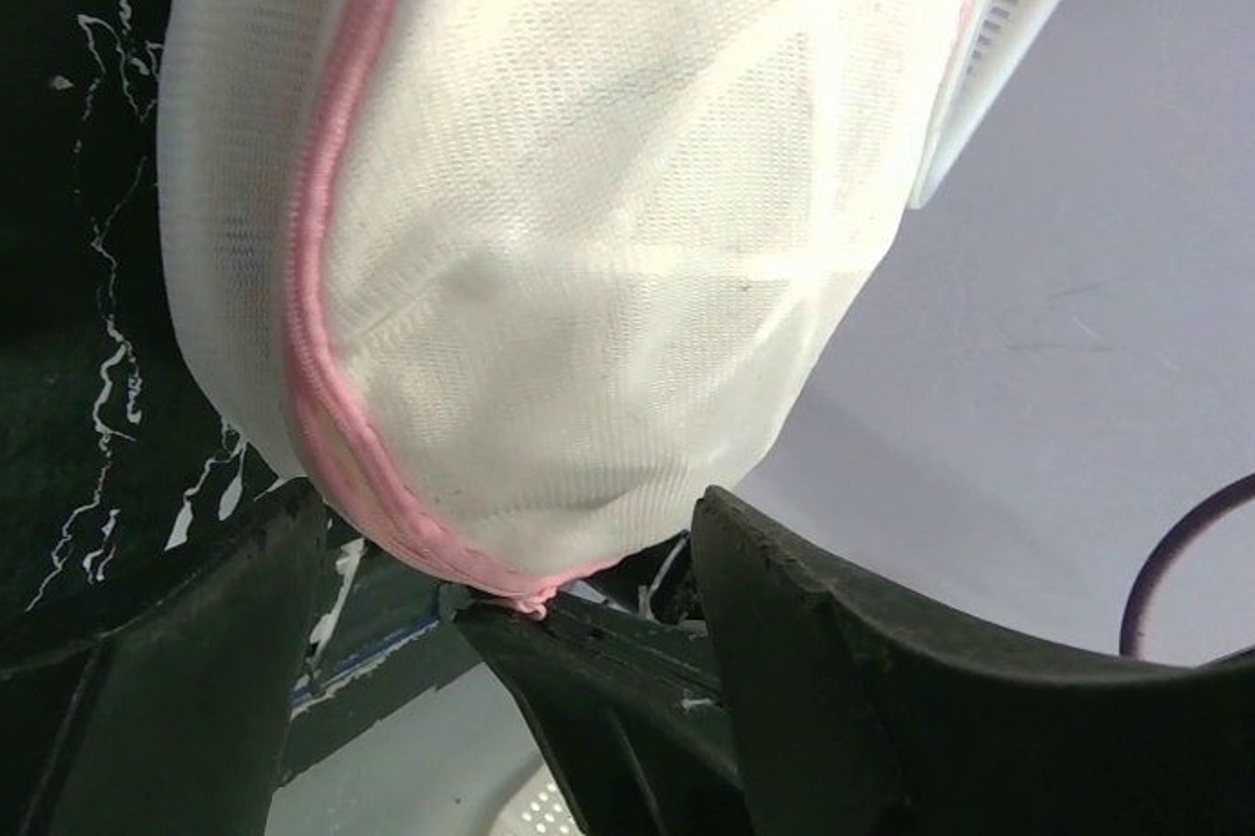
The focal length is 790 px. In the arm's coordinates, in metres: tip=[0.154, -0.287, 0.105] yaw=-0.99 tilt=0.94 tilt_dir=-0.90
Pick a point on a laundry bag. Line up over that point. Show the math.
Laundry bag: at (539, 178)
Spot straight below the gripper: (504, 501)
Error right in the image ≈ 0.015 m
Error up in the image ≈ 0.059 m
Image right, in the arm's axes = (cos(yaw), sin(yaw)) = (cos(-0.99), sin(-0.99)) = (0.549, -0.836)
Image up, in the arm's axes = (-sin(yaw), cos(yaw)) = (0.836, 0.549)
Move = error right * image right + error up * image up = 0.015 * (0.549, -0.836) + 0.059 * (0.836, 0.549) = (0.058, 0.020) m
Goal = tip + move = (0.154, -0.287) + (0.058, 0.020) = (0.212, -0.267) m
Distance to move = sqrt(0.058^2 + 0.020^2) = 0.061 m
Lined up before the move (within 0.02 m)? 0.061 >= 0.02, so no
